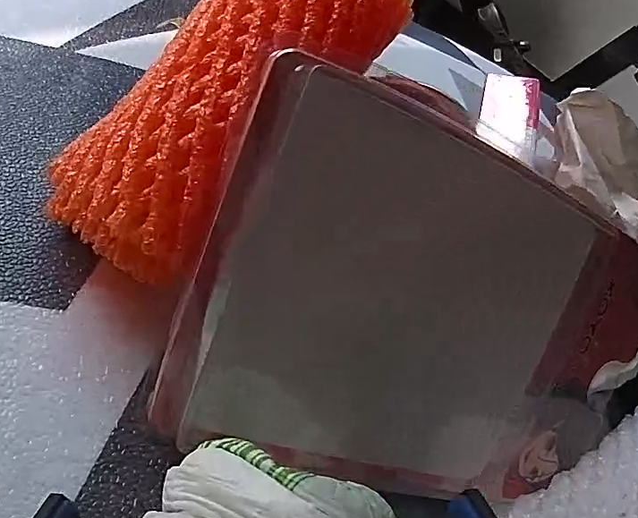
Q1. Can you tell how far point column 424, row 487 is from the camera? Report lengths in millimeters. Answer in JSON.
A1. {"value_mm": 153}

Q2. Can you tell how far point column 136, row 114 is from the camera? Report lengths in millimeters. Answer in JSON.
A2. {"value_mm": 131}

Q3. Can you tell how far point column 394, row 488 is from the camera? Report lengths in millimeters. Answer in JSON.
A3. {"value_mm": 149}

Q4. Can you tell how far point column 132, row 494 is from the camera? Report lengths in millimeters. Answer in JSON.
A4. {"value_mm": 123}

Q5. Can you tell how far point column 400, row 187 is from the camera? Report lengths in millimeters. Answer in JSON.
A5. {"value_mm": 132}

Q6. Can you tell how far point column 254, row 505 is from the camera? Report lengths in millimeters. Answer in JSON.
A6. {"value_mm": 99}

